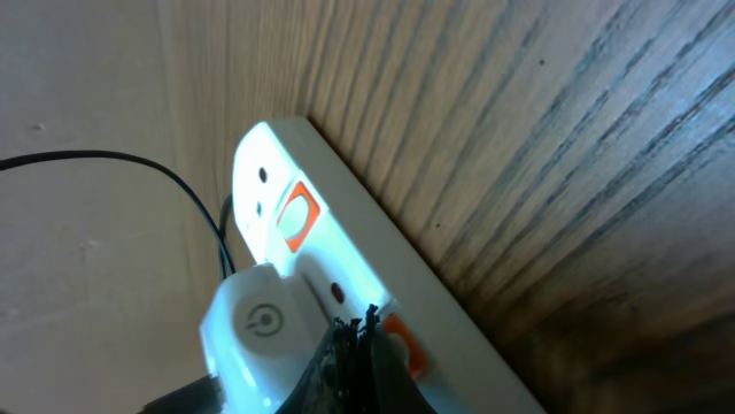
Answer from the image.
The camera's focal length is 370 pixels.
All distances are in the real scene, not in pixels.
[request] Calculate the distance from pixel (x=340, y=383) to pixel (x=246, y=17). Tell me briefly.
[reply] Best guess: 174mm.
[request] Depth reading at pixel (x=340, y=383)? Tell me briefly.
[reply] 63mm.
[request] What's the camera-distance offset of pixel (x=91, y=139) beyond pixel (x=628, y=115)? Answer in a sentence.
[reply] It's 319mm farther away.
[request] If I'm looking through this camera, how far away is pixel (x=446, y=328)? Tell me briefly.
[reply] Around 98mm.
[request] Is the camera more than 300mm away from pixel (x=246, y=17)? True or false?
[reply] false
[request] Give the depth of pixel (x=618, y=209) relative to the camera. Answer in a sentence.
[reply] I'd estimate 68mm.
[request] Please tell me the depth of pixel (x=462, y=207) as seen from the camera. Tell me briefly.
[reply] Roughly 98mm.
